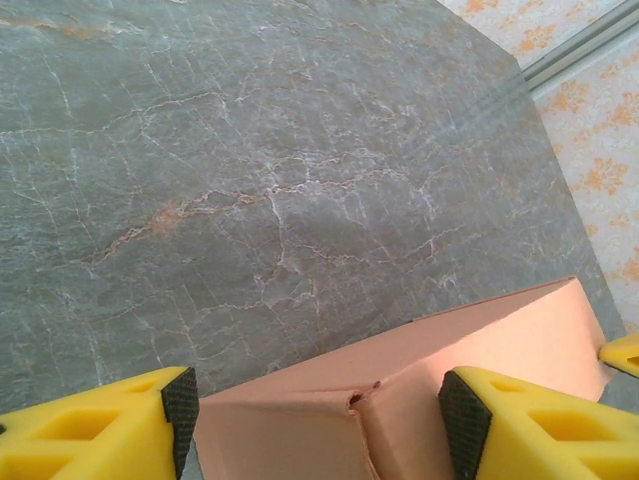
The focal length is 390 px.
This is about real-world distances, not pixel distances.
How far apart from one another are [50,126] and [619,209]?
663 mm

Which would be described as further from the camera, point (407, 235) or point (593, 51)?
point (593, 51)

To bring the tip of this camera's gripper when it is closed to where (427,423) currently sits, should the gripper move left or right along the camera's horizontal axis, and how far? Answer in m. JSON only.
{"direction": "right", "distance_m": 0.025}

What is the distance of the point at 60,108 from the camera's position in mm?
168

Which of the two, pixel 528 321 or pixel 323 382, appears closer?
pixel 323 382

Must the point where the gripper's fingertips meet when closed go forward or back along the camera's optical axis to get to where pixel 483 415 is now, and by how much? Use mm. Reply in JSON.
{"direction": "back", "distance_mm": 22}

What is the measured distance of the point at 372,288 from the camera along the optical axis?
244 millimetres

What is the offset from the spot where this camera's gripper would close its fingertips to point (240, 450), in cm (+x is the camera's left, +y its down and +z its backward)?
(2.5, 3.3, -3.3)

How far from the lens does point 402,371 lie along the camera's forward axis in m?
0.092

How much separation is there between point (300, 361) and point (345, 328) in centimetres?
3.7

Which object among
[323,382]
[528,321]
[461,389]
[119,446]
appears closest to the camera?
[119,446]

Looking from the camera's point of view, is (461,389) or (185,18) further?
(185,18)

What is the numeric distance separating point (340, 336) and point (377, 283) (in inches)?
1.91

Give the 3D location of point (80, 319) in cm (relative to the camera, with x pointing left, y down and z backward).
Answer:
(8.7, 2.9, -14.5)

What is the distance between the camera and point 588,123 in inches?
23.31

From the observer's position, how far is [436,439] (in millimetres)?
89

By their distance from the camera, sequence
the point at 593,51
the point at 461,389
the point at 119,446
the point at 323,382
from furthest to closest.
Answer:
the point at 593,51 → the point at 323,382 → the point at 461,389 → the point at 119,446

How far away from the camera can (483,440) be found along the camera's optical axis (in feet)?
0.235

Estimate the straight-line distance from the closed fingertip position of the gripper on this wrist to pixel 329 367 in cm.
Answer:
4.6

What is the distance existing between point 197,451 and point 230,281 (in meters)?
0.072

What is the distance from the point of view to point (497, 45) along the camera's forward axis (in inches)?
23.18

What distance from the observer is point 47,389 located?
132mm

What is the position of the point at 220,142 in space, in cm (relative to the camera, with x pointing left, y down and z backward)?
(5.1, -5.3, -21.3)

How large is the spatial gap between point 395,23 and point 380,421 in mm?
417

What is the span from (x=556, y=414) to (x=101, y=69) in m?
0.217

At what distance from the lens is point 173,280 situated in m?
0.171

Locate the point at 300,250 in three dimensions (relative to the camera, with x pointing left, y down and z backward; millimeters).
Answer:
(8, 5, -220)
